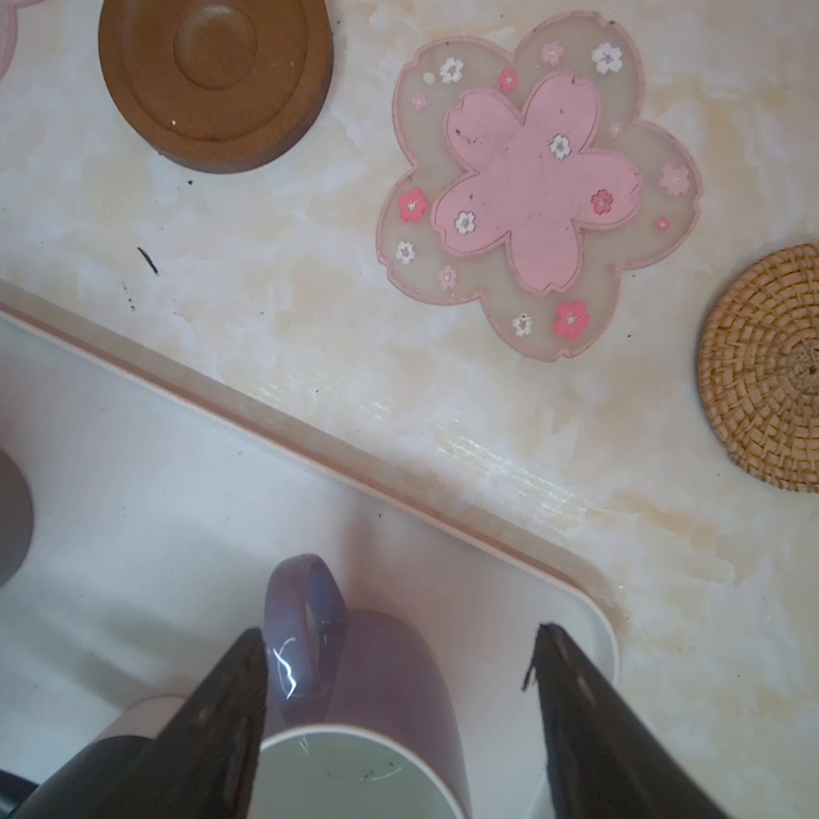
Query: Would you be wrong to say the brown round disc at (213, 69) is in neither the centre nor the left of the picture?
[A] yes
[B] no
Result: A
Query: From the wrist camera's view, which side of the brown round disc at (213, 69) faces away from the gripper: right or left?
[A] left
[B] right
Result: A
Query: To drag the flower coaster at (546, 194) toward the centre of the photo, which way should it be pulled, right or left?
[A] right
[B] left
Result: B
